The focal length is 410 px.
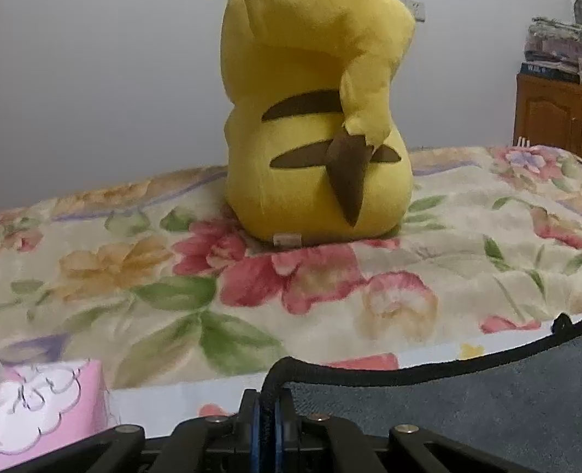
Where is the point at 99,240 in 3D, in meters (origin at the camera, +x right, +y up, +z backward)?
(-0.261, 0.001, -0.517)

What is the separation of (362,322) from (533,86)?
1712 mm

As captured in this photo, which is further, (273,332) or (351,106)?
(351,106)

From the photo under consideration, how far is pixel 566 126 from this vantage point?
1350mm

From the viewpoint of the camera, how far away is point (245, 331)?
33.7 centimetres

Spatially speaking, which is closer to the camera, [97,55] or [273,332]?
[273,332]

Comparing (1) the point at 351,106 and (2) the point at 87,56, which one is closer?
(1) the point at 351,106

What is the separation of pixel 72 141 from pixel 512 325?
1432 mm

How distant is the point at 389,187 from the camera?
460 millimetres

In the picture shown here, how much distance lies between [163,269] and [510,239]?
0.444 metres

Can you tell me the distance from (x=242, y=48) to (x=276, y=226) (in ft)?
0.718

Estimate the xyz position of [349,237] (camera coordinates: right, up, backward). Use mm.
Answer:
(67, -1, -467)

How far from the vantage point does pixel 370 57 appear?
1.267 ft

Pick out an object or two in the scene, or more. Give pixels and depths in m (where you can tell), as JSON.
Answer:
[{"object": "bed", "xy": [169, 277], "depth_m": 0.422}, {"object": "grey towel", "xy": [513, 419]}]

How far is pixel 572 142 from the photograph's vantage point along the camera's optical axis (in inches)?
52.57

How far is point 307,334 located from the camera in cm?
33.2

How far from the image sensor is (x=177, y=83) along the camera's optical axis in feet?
4.283

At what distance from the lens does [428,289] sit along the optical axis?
1.289 feet
